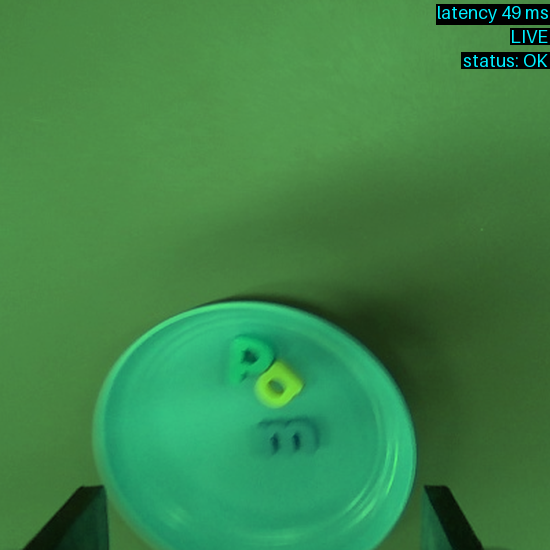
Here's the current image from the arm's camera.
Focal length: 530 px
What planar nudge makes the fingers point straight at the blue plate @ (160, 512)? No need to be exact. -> Left by 83 mm and down by 97 mm
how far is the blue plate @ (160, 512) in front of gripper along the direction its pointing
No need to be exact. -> 180 mm
